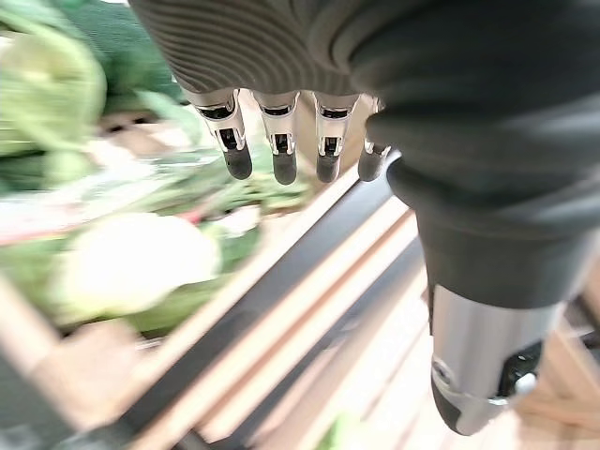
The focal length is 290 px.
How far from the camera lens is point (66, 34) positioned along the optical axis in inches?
8.51

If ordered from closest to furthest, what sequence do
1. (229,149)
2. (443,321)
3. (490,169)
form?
(490,169)
(443,321)
(229,149)

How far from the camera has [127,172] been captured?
0.763 ft

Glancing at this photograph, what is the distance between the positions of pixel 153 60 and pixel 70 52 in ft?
0.236

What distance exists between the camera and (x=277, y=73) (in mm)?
78

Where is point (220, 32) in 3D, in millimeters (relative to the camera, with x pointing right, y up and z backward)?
(-19, 47, -66)

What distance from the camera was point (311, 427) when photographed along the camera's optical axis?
258 millimetres

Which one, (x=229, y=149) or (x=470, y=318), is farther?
(x=229, y=149)

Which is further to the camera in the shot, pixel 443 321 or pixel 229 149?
pixel 229 149

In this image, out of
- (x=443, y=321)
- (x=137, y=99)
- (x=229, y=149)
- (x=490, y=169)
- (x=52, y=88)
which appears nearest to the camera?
(x=490, y=169)

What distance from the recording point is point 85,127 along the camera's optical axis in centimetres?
23.8

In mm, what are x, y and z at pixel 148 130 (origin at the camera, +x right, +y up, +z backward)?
(-160, 115, -302)

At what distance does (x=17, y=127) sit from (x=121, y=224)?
91 millimetres

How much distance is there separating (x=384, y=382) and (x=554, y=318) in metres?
0.422

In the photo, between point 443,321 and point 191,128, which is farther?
point 191,128

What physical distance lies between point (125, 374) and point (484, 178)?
0.174 meters

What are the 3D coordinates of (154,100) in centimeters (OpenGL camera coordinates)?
(-14.3, 13.5, -28.0)

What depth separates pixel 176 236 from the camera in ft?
0.750

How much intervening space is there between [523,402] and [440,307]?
2.147 ft

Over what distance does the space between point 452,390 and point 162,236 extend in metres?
0.208

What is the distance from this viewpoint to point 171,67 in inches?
3.29

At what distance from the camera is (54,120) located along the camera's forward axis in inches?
8.25

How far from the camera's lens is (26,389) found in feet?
0.720
